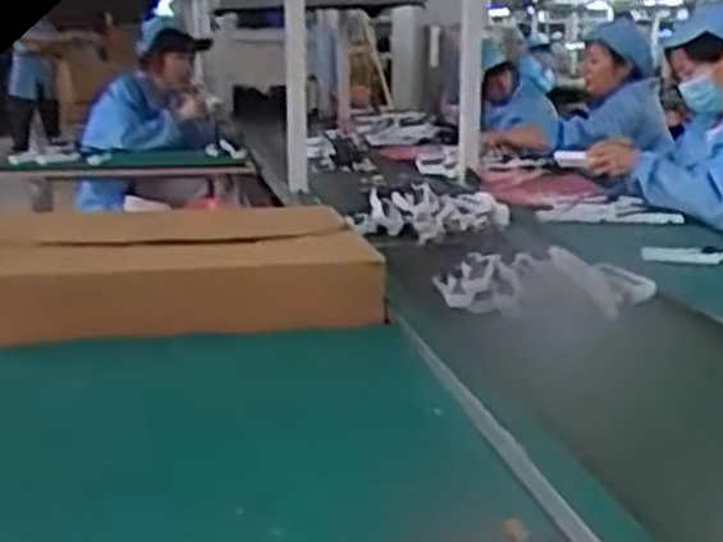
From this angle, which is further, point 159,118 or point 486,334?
point 159,118

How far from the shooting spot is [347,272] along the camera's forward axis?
1338mm

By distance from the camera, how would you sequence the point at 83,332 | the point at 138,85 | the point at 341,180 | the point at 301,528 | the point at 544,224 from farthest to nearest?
the point at 138,85
the point at 341,180
the point at 544,224
the point at 83,332
the point at 301,528

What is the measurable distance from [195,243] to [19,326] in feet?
0.992

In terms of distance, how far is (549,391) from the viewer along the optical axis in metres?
1.377

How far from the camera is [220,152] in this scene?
2.615 meters

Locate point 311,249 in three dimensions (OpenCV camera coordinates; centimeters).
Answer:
(-7.1, -3.0, 141.9)

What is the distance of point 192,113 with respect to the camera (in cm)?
281.9

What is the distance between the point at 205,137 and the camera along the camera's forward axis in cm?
270.5

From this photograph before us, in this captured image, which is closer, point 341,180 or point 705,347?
point 705,347

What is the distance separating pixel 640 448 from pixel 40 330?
0.797 meters

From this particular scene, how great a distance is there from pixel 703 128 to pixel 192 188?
4.241 ft

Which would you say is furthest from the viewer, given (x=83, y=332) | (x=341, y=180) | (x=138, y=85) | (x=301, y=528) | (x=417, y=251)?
(x=138, y=85)

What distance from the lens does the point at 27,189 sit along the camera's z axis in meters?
2.474

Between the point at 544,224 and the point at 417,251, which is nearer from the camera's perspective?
the point at 417,251

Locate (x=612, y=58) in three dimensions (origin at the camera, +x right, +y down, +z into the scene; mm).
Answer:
(586, -498, 2319)

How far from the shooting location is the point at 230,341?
1269mm

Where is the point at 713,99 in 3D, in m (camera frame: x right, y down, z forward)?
(0.694, -0.339, 1.952)

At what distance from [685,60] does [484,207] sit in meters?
0.537

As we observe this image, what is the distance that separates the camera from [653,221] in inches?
73.03

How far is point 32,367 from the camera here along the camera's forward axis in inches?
45.48

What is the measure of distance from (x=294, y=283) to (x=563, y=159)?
0.963 meters

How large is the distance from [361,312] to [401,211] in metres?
0.448
